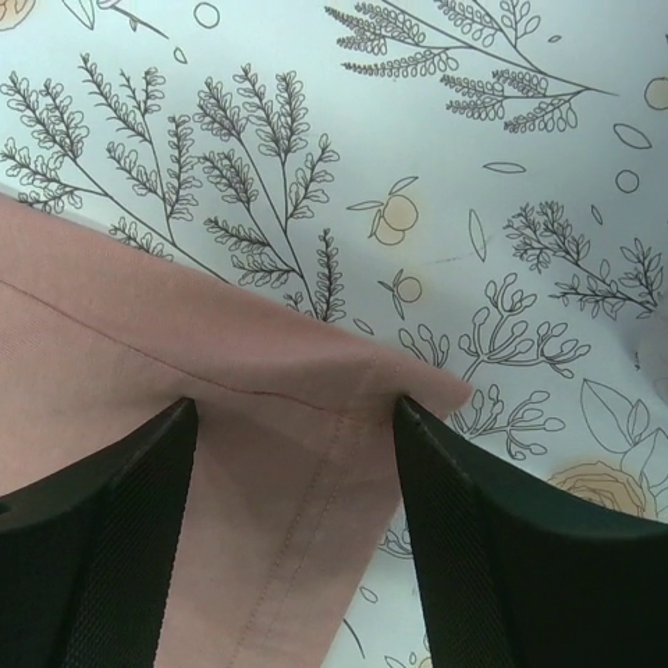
How distant is the pink cloth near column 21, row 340 from the gripper fingertips?
77 mm
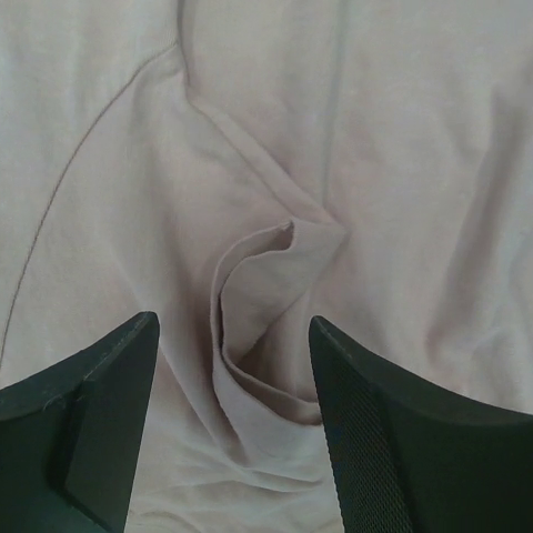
How distant is the cloth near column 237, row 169 from the gripper fingertips?
60 mm
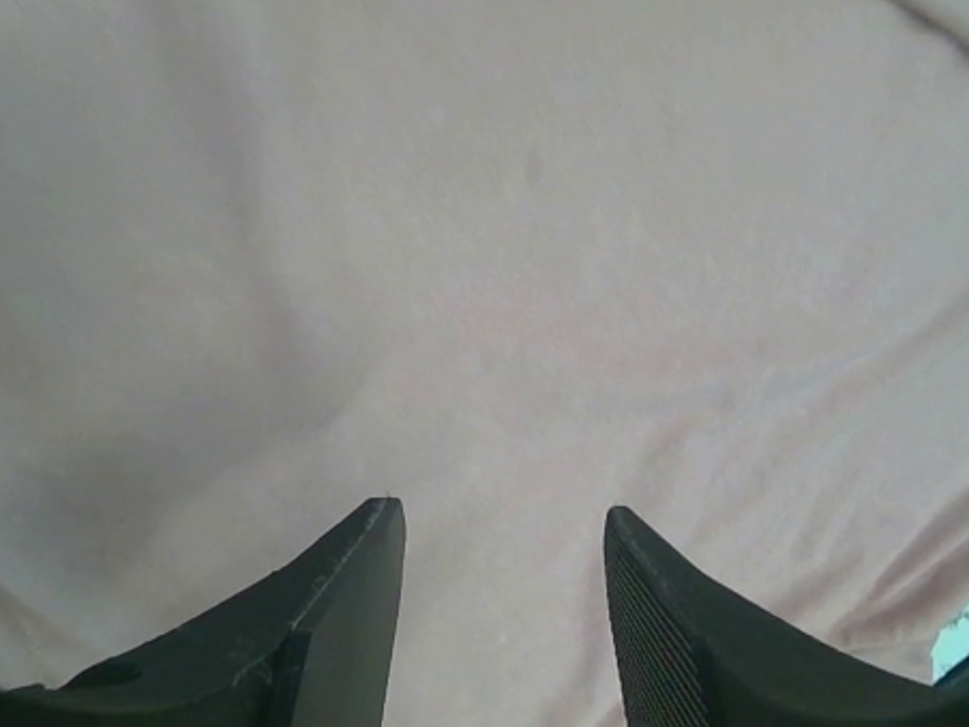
How distant is the cloth near column 513, row 213 from the gripper fingertips?
86 mm
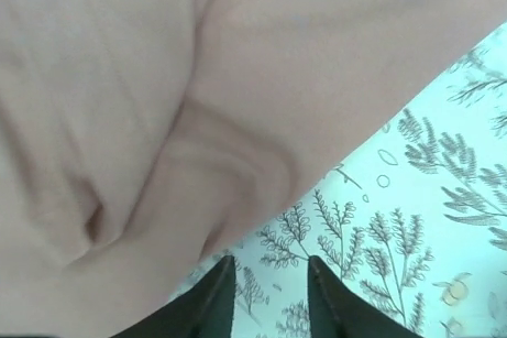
How distant is the pink cloth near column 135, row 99 from the gripper fingertips?
99 mm
